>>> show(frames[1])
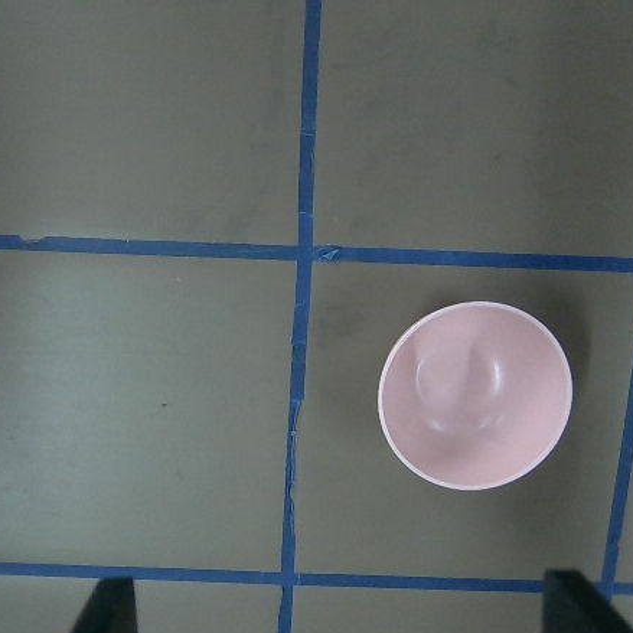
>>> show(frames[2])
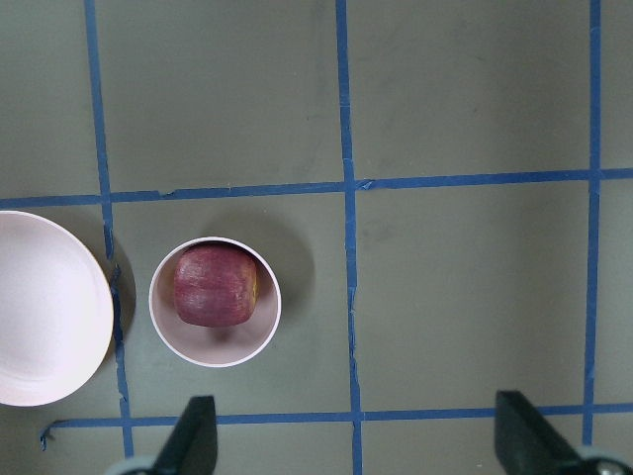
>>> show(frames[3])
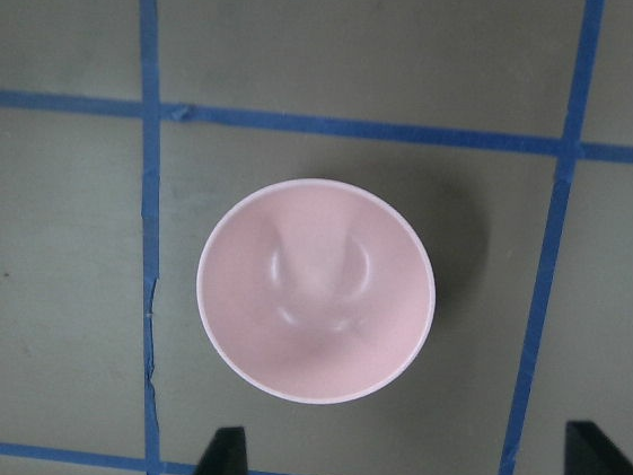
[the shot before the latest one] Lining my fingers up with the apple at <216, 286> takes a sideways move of 10.3 cm left.
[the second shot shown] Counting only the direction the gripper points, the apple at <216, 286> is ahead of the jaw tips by 24.0 cm.
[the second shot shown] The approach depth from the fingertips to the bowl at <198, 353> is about 26.3 cm.
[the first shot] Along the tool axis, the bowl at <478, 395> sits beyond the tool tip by 30.6 cm.
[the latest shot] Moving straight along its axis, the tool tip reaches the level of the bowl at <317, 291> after 15.8 cm.
